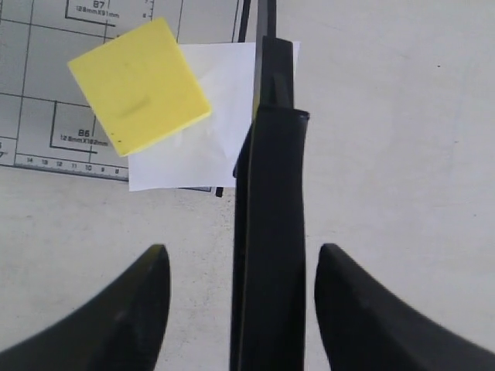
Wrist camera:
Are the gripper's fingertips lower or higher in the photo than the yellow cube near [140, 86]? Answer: Lower.
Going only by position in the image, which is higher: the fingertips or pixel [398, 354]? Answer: The fingertips.
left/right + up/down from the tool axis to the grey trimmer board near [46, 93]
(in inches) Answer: 5.5 inches left, 1.1 inches up.
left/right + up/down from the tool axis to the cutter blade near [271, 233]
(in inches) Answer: 0.3 inches right, 0.7 inches up.
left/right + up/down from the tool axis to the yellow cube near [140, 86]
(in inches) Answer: 2.3 inches left, 1.6 inches up.
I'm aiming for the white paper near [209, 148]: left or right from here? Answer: Left.
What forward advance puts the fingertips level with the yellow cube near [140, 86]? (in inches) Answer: Approx. 4.8 inches.
